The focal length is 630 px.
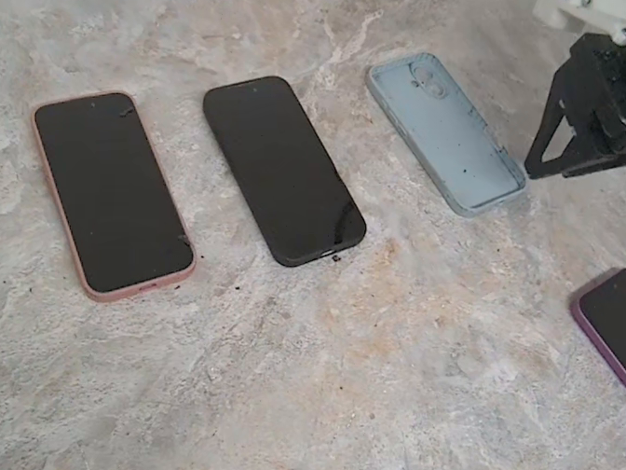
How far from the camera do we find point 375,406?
1.282ft

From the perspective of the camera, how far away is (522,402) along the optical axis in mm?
420

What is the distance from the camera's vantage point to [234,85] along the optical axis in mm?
489

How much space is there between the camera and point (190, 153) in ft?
1.495

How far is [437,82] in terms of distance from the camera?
0.565 metres

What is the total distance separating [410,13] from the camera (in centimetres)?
60.8

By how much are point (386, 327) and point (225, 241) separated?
0.122m

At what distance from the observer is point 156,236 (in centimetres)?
40.1

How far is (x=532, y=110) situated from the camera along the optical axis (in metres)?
0.579

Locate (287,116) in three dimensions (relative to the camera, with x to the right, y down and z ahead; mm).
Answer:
(-23, -83, 487)

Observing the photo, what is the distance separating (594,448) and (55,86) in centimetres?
44.5

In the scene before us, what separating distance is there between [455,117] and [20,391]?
0.393 metres

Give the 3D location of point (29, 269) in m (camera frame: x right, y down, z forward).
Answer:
(-0.178, 0.021, 0.378)

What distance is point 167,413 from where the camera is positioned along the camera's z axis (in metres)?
0.354

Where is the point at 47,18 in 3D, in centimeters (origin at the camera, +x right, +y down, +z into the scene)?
(-21.1, -15.7, 49.0)

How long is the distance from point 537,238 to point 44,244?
0.363 metres

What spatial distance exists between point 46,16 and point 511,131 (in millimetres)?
395

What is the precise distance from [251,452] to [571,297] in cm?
27.0
